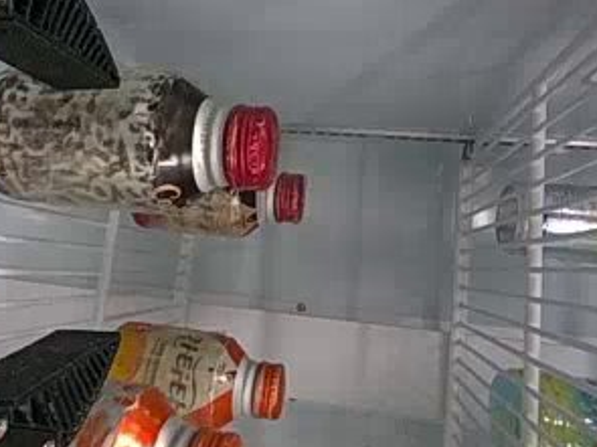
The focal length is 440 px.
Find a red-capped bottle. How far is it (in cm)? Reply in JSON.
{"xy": [132, 146], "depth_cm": 17.6}
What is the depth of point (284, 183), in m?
0.320
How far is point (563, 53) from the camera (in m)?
0.239
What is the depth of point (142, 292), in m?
0.437
